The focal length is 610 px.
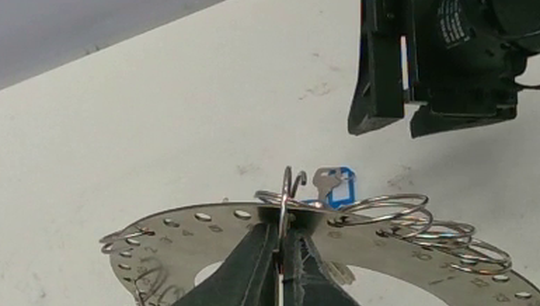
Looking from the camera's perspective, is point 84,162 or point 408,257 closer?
point 408,257

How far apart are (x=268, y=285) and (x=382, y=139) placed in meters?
0.446

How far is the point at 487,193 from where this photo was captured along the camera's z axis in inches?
19.21

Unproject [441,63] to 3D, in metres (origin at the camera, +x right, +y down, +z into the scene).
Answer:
(0.102, -0.053, 0.356)

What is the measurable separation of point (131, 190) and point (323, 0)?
0.325 meters

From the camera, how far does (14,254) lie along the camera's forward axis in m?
0.515

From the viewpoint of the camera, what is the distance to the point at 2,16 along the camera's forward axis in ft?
2.222

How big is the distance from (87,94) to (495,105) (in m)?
0.432

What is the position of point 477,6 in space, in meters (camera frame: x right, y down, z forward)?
(0.108, -0.076, 0.310)

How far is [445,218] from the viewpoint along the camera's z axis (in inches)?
18.75

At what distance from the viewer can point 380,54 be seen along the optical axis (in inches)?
14.63

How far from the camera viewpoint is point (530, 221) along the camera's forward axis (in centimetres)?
46.3

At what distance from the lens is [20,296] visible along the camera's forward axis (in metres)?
0.484

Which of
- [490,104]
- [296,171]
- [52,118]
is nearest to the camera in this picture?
[490,104]

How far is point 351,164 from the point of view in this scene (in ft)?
1.741

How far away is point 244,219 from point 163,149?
43.1cm

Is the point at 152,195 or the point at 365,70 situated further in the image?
the point at 152,195
